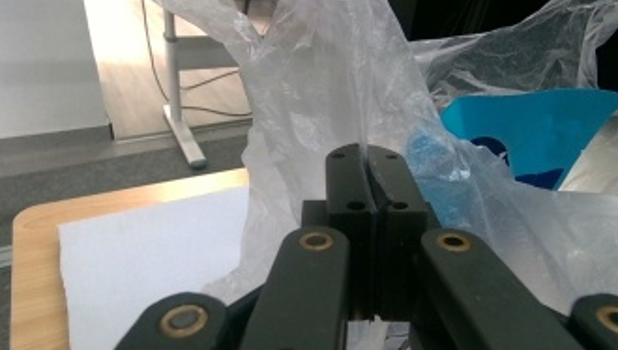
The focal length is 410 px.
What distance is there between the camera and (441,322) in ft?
0.236

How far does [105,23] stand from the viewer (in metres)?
2.674

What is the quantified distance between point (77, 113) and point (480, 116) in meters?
1.726

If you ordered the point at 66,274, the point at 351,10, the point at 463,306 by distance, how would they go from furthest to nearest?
the point at 66,274 > the point at 351,10 > the point at 463,306

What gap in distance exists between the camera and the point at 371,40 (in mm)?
138

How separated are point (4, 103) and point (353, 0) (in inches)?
67.78

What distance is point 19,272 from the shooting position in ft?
1.326

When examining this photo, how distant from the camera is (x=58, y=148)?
163.0 centimetres

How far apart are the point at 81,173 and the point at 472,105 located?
1625 millimetres

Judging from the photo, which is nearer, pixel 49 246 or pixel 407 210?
pixel 407 210

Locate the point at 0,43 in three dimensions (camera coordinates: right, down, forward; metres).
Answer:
(-0.982, -0.418, 1.369)

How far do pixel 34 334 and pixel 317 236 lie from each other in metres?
0.380

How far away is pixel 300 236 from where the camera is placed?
7.8 cm

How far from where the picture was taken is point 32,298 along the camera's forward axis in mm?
380

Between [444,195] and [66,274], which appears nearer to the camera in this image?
[444,195]

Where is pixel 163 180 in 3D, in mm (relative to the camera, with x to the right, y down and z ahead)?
(-542, 23, 1561)

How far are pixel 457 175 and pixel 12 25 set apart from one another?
5.387 feet

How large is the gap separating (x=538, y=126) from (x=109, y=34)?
9.352ft

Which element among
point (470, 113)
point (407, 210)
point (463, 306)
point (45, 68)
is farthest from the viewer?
point (45, 68)

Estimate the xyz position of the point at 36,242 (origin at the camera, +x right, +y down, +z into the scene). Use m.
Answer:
(-0.283, 0.071, 0.436)

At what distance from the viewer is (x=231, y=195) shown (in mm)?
505

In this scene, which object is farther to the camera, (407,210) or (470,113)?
(470,113)

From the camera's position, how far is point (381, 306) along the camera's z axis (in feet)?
0.293
